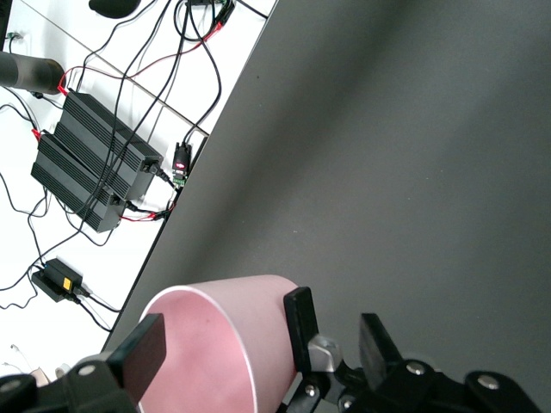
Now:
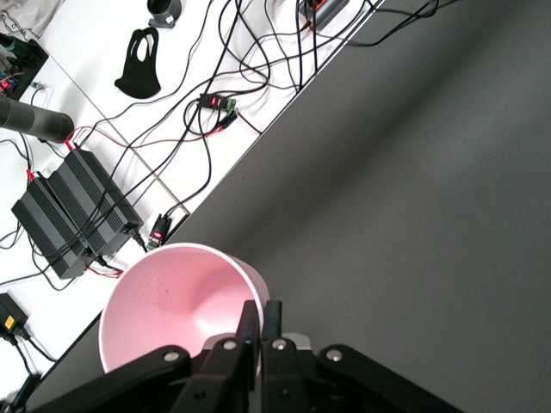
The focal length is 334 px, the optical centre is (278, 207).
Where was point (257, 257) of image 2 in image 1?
[293, 164]
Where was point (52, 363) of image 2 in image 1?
[116, 314]
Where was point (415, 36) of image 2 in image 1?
out of view
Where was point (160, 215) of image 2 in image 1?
[178, 144]
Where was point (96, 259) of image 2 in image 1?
[126, 206]
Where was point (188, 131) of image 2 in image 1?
[184, 39]
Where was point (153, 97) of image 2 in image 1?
[136, 10]
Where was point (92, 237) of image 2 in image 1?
[114, 182]
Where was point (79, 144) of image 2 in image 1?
[75, 89]
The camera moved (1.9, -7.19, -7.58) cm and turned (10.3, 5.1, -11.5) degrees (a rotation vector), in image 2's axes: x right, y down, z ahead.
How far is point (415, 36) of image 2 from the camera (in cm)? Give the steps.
In image 1: out of view, so can't triangulate
Depth: about 62.0 cm
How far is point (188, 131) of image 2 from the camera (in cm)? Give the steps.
In image 1: (184, 39)
Lens distortion: small
Corrected for the turn = (184, 39) rotated by (-10.3, -5.1, 11.5) degrees = (188, 88)
Parallax in y = 88 - 131 = -43 px
Pixels from centre = 88 - 207 = -119 px
Depth = (focal length * move down - pixels from centre * move ahead) / parallax = (334 * (-7.19) - (-119) * (-7.58)) / (-43) = (-2401.46 - 902.02) / (-43) = -3303.48 / (-43) = 76.8 cm
